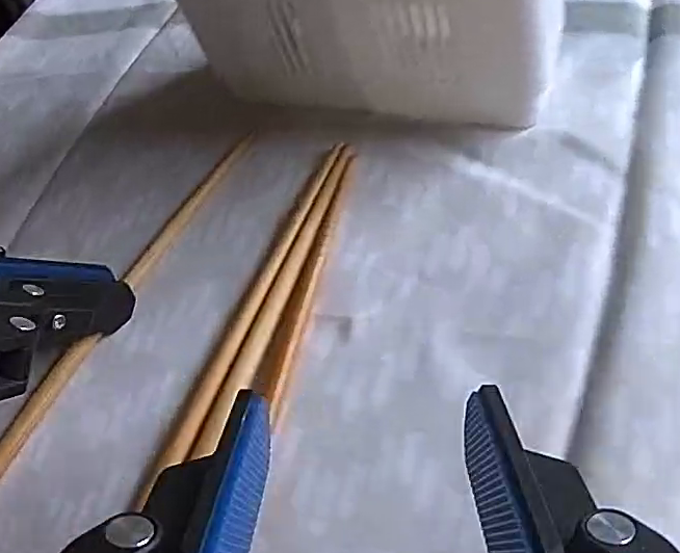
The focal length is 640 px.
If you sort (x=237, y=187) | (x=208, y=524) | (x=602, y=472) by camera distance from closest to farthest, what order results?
(x=208, y=524), (x=602, y=472), (x=237, y=187)

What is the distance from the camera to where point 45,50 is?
0.353 metres

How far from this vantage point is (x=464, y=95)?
215mm

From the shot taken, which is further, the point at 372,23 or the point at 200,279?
the point at 200,279

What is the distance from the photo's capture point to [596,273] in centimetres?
18.8

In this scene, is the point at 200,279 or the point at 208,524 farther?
the point at 200,279

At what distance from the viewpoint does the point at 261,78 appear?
0.817 feet

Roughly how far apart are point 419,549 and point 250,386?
0.240 feet

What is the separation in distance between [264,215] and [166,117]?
0.279 ft

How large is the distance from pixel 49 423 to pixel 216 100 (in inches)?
6.13

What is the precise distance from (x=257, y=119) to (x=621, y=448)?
0.190 m

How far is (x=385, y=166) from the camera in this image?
0.232m

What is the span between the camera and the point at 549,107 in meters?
0.225

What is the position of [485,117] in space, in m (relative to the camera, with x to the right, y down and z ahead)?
(0.052, -0.057, 0.223)

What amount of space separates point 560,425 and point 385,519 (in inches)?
2.19

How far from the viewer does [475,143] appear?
0.226m

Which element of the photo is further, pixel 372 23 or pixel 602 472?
pixel 372 23

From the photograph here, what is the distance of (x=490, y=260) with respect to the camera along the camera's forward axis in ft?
0.659

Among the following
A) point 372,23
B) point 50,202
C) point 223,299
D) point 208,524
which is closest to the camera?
point 208,524

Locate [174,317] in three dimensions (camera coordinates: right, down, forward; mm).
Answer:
(-59, 15, 224)

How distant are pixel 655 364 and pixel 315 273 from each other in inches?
4.40

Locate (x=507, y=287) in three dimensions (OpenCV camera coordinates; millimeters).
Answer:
(52, 4, 194)

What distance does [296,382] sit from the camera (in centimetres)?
19.8
